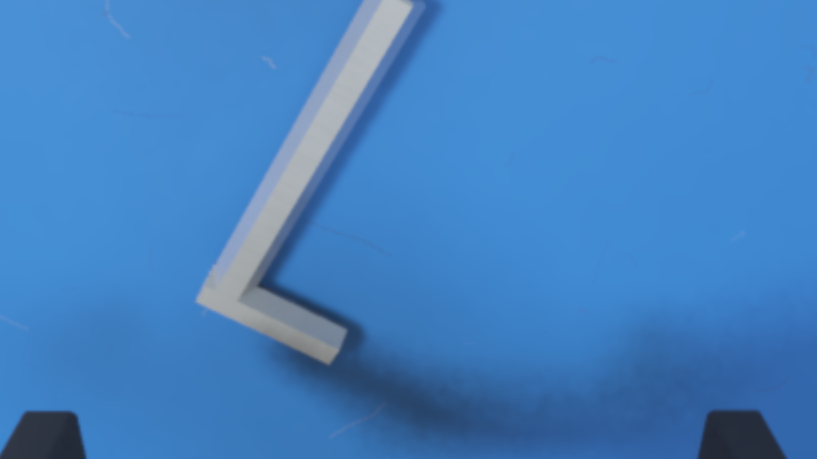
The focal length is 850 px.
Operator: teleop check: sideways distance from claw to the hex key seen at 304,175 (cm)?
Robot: It's 1.6 cm to the left.
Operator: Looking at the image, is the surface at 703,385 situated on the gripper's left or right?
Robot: That's right.
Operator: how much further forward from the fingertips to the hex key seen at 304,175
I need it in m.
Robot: Approx. 0.035 m.
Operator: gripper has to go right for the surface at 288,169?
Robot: No.
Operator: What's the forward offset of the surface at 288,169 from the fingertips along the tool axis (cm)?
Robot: Looks like 3.5 cm.
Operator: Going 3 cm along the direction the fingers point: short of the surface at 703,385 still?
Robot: Yes.
